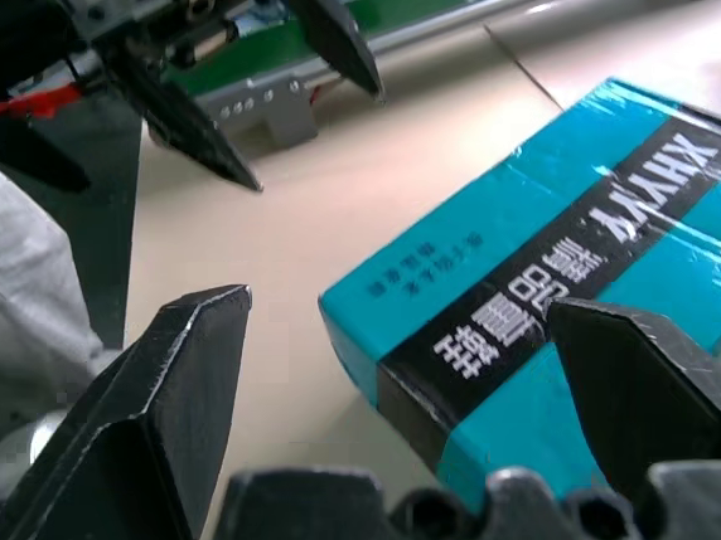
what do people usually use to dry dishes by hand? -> A dish towel
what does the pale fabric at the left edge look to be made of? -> Wrinkled cloth or soft plastic
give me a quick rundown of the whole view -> A black two-jaw gripper is in the foreground, with a teal box with a black printed band on a pale surface at the right. Another dark gripper-like tool reaches in at the upper left. Behind it are a green strip and a metal rail, and some wrinkled pale material sits at the left edge.
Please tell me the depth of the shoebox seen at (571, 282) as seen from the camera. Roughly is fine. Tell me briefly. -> That's 21cm.
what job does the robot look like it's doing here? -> It seems to be lining up its gripper to pick up a package.
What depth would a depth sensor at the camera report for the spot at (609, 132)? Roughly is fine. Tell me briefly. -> Around 26cm.
